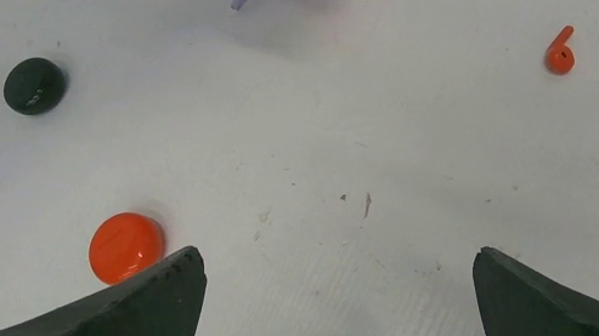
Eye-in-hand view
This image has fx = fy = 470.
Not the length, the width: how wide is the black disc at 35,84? About 47 mm.
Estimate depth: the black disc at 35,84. About 372 mm.
